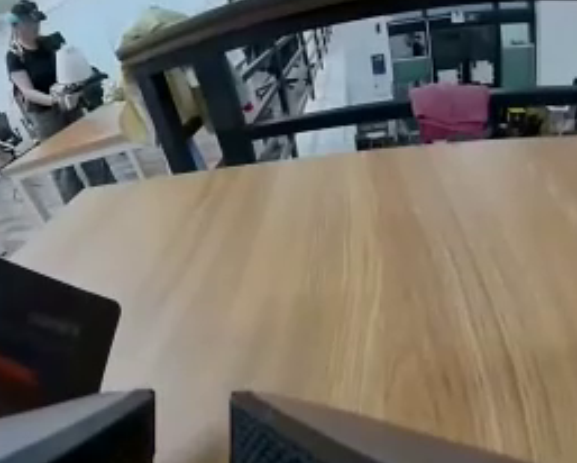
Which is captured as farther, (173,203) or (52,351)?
(173,203)

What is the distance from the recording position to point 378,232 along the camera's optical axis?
14.73 inches

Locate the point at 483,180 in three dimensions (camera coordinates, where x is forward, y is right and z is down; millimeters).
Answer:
(418, 246, -61)

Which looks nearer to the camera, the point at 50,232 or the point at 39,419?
the point at 39,419

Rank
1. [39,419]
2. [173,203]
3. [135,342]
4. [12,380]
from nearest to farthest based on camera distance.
[39,419] < [12,380] < [135,342] < [173,203]

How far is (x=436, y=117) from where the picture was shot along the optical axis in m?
0.56

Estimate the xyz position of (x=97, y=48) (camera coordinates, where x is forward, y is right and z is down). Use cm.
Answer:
(460.7, -301.5, -312.7)

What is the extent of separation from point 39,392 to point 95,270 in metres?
0.29

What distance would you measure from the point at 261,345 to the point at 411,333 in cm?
12.1

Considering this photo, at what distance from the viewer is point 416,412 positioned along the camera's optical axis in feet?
0.71

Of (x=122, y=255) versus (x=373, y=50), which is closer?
(x=122, y=255)

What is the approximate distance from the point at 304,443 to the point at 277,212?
0.37 m

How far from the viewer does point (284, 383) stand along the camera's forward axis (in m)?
0.24

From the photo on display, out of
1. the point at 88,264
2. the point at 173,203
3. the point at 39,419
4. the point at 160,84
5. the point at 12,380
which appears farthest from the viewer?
the point at 160,84

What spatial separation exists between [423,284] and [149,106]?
2.002 feet

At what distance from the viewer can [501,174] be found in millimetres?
421

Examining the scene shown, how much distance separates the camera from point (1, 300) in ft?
0.47

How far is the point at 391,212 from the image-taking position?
0.40m

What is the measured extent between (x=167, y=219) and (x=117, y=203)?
0.16m

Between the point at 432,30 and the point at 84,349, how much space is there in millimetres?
7428

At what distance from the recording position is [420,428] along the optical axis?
20.6 cm

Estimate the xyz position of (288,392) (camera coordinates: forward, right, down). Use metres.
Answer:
(0.239, 0.004, 0.117)

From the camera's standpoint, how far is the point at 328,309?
0.30 metres
